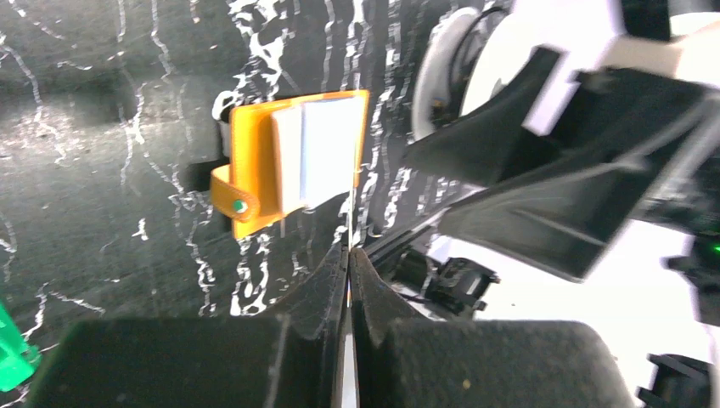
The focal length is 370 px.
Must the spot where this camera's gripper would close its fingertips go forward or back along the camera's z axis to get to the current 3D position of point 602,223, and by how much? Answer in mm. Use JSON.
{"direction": "forward", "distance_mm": 28}

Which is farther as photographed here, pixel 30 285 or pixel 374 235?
pixel 374 235

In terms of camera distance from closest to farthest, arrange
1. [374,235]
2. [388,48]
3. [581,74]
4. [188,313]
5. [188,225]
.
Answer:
[581,74] → [188,225] → [188,313] → [388,48] → [374,235]

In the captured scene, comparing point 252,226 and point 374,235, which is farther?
point 374,235

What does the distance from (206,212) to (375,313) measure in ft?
0.73

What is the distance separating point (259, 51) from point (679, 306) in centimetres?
75.0

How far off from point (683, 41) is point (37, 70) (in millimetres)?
308

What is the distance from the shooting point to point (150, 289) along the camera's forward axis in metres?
0.26

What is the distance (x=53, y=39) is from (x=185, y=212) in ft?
0.40

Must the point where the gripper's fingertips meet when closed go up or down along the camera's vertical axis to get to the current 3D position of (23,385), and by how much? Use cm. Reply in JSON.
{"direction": "down", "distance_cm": 8.7}

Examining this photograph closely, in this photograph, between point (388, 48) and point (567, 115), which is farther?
point (388, 48)

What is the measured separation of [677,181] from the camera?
15.7cm

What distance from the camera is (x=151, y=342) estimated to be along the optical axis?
1.26 inches

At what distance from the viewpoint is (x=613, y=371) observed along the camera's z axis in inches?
1.23

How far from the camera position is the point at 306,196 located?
1.076 ft

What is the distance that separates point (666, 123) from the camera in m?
0.15

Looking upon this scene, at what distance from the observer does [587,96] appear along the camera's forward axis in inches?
8.51

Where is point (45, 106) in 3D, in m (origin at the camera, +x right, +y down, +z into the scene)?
(-0.147, -0.048, 0.173)

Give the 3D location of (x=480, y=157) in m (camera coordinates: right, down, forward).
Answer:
(0.088, -0.034, 0.253)

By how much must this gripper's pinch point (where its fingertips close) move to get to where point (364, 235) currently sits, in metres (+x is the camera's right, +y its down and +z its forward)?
(0.017, 0.018, 0.329)

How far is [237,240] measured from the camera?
1.001ft

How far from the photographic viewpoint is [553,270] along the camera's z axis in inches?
7.26

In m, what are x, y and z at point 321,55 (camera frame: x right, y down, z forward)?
(-0.026, -0.124, 0.300)

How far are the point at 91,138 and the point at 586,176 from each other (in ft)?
0.81

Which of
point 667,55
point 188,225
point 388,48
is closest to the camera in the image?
point 667,55

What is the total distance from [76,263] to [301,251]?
203mm

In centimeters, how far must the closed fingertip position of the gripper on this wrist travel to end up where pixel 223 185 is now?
13.2
